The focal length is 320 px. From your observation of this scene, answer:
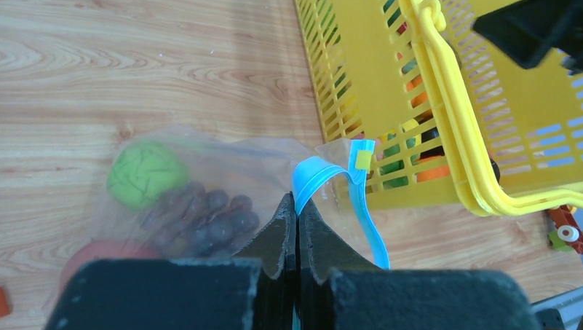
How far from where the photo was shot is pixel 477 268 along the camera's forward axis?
489mm

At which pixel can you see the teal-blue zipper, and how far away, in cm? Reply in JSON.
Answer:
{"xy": [318, 169], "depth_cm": 13.2}

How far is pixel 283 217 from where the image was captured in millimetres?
113

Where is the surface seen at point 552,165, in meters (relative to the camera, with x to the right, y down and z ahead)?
(0.359, 0.001, 0.415)

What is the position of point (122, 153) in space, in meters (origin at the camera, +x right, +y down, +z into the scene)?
(-0.183, -0.013, 0.344)

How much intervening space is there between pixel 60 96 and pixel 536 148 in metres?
0.602

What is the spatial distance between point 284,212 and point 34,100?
0.345m

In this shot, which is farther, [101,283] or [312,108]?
[312,108]

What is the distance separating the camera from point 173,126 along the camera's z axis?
14.72 inches

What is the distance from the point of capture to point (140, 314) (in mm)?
30

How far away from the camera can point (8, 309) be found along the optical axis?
0.906 feet

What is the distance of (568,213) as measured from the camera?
0.559 metres

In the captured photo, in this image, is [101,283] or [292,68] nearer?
[101,283]

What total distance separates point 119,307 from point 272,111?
1.338ft

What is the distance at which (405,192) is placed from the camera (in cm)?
28.5

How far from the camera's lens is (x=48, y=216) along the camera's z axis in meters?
0.305

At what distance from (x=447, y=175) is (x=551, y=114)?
0.306 m

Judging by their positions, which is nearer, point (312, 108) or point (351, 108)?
point (351, 108)
